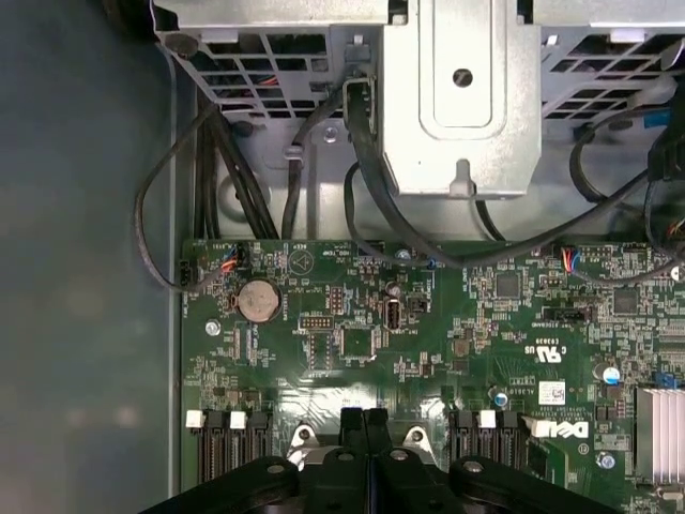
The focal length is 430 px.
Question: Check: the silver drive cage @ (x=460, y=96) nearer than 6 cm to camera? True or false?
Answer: False.

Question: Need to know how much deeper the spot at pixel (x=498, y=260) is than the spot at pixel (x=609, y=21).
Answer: ~7.0 cm.

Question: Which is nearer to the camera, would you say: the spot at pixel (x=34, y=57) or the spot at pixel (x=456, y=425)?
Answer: The spot at pixel (x=34, y=57).

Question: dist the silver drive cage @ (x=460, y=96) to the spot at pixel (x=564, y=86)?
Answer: ~7.7 cm.

